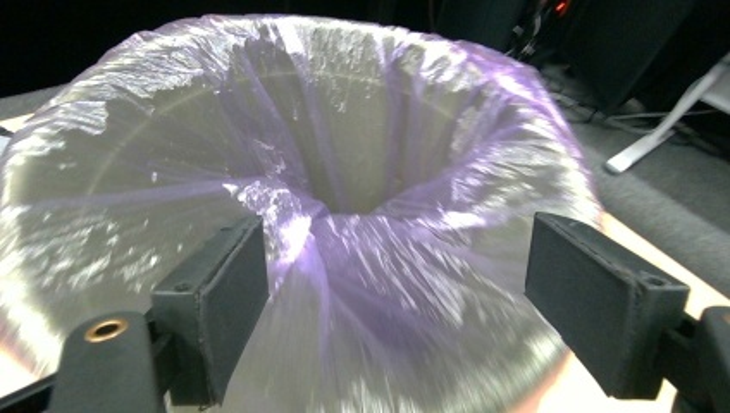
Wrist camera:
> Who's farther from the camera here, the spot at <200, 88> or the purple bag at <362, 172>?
The purple bag at <362, 172> is more distant.
